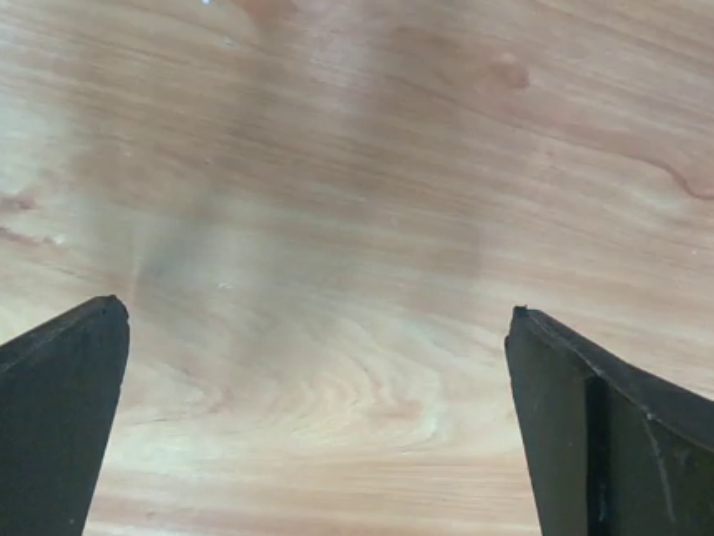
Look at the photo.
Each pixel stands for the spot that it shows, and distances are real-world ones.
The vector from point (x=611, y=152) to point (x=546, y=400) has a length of 6.9 cm.
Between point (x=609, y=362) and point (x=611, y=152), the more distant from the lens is point (x=611, y=152).
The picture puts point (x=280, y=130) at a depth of 14.6 cm.
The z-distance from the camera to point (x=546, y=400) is 12.3 cm.
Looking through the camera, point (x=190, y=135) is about 14.3 cm away.
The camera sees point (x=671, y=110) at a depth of 16.1 cm.
